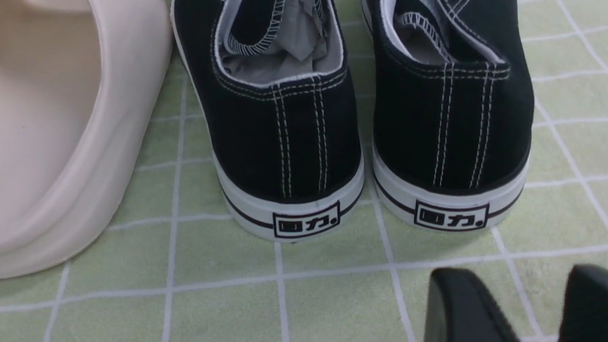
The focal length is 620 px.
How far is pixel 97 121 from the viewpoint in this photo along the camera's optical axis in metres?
0.281

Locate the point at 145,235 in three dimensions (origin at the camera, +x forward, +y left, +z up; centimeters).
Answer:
(29.2, 7.5, -3.1)

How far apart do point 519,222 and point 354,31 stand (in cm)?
16.8

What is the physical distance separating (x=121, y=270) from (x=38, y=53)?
165 mm

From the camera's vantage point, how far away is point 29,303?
26.9cm

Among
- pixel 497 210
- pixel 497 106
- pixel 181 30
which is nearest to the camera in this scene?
pixel 497 106

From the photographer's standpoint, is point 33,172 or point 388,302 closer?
point 388,302

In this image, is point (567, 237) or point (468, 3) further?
point (567, 237)

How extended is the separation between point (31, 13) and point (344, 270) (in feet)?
0.824

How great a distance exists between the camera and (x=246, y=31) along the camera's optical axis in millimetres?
289

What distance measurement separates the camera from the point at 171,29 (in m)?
0.380

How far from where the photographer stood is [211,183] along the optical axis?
31.3 centimetres

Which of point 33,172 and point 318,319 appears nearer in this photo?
point 318,319

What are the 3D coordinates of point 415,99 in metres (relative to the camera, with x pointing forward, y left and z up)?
(0.246, -0.043, 0.028)

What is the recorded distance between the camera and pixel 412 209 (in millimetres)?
279

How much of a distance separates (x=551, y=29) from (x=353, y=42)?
0.391 ft

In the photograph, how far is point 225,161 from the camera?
0.886ft

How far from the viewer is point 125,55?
0.309 m

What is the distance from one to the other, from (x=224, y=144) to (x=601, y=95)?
21.1 cm

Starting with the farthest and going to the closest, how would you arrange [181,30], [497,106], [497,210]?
[181,30] > [497,210] > [497,106]

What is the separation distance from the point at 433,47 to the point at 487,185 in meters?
0.061

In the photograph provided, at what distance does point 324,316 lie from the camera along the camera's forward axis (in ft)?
0.842

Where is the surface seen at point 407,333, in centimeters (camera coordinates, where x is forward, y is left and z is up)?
(25.0, -4.1, -6.4)
